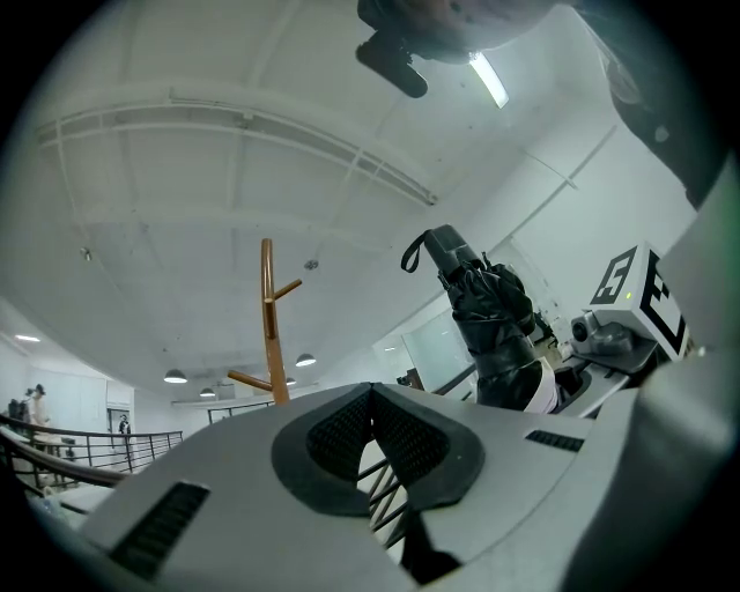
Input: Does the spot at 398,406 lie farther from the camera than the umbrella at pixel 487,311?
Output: No
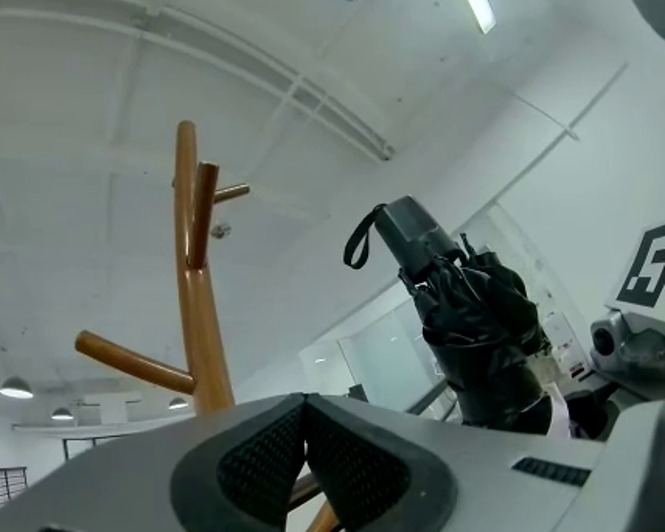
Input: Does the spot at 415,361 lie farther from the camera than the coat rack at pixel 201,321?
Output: Yes
